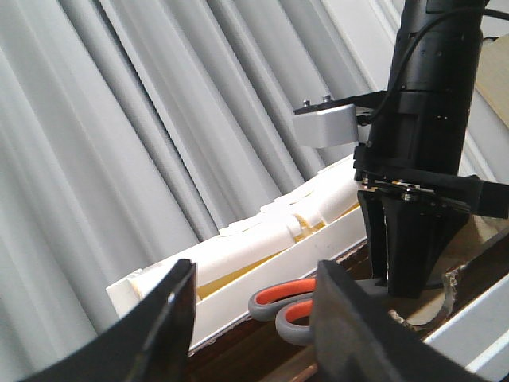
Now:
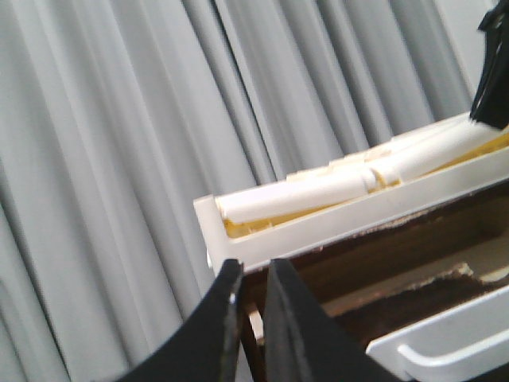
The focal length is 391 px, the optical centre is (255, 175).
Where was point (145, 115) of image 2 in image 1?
[65, 185]
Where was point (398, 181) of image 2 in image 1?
[322, 223]
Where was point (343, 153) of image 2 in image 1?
[280, 190]
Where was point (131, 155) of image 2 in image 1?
[55, 230]
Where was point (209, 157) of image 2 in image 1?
[142, 217]
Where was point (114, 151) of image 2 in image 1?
[33, 230]
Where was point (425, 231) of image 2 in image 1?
[358, 270]
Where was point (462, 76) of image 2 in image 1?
hidden
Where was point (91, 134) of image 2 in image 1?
[5, 215]
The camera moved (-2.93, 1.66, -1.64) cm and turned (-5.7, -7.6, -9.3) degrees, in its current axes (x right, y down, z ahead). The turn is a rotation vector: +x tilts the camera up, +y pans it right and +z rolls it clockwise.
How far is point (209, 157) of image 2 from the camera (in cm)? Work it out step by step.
Same point in image 1: (142, 217)
Lens distortion: small
With the camera's turn undone = (142, 217) rotated by (5.7, 7.6, 9.3) degrees = (195, 163)
Parallax in x = 195 − 209 = -14 px
Pixels from centre = 195 − 255 = -60 px
Depth = (focal length × move right − pixels from centre × move ahead) ÷ parallax = (391 × (-2.93) − (-60) × (-1.64)) ÷ (-14) = (-1145.63 − 98.4) ÷ (-14) = -1244.03 ÷ (-14) = 88.9 cm
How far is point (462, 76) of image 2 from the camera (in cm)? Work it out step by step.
Same point in image 1: hidden, so can't triangulate
Depth by eye ≈ 106.5 cm
